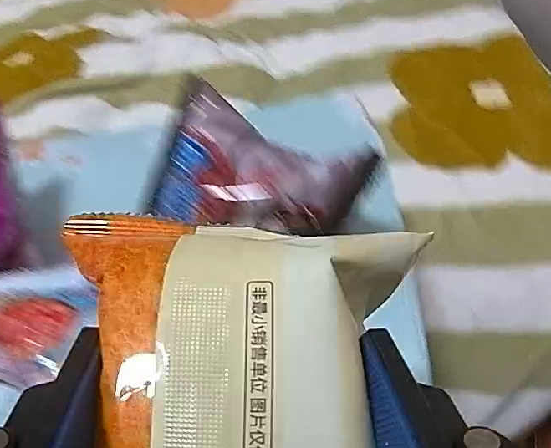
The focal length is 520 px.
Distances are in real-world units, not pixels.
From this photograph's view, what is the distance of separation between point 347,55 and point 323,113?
0.35 meters

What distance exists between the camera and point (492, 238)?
1.686 feet

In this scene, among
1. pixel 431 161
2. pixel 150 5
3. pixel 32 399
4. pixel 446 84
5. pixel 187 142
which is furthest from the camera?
pixel 150 5

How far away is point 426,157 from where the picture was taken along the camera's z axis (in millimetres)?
578

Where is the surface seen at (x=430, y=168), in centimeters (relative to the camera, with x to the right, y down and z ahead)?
(17.7, -6.2, 57.0)

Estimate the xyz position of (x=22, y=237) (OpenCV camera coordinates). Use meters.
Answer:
(-0.146, 0.009, 0.275)

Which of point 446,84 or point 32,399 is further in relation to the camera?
point 446,84

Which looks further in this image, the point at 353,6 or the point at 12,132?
the point at 353,6

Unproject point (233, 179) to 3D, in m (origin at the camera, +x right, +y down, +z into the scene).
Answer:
(-0.020, -0.022, 0.252)

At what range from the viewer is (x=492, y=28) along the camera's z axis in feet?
2.22

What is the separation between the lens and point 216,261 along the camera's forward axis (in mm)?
110

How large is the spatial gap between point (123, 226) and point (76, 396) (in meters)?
0.05

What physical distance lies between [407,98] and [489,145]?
0.12m

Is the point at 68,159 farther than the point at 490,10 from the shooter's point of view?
No

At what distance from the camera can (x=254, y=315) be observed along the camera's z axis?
0.10 m

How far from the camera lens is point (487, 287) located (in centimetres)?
49.9

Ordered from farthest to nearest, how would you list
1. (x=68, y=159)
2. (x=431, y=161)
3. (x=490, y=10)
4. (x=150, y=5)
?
(x=150, y=5)
(x=490, y=10)
(x=431, y=161)
(x=68, y=159)

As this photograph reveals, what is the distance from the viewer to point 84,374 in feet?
0.30

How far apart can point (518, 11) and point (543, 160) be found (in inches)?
20.73

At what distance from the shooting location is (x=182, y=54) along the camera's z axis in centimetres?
72.4

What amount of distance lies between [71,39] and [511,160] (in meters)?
0.69

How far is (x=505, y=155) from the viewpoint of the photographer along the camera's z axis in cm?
55.8

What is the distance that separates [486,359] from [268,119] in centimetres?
33.3
